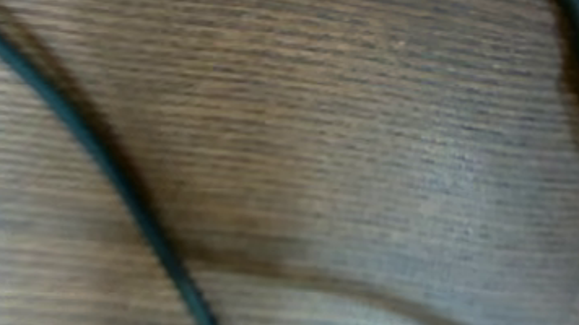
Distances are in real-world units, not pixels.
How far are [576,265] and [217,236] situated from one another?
83 millimetres

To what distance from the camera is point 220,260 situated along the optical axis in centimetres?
11.2

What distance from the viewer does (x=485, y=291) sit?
0.13 metres

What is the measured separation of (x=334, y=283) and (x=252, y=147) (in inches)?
1.43

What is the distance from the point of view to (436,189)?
0.389 feet

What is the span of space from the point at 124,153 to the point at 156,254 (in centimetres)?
2.3

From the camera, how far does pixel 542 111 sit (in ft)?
0.39

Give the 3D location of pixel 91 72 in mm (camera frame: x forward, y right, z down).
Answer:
(97, -38, -17)

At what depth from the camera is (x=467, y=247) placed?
0.12 m

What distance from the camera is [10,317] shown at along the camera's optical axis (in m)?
0.10

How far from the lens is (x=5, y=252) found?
0.10 m

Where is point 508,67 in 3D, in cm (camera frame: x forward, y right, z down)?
(11.5, 4.4, -1.9)

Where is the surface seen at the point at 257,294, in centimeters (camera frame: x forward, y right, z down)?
(11.5, -0.7, 2.9)

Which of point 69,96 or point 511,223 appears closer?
point 69,96

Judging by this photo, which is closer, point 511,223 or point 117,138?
point 117,138

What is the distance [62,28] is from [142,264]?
5.0 centimetres

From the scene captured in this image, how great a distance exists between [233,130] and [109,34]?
0.099 feet

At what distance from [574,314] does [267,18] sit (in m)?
0.10

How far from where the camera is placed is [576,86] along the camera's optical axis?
0.392 feet

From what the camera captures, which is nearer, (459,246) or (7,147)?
(7,147)

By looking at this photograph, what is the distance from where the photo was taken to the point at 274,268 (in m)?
0.12
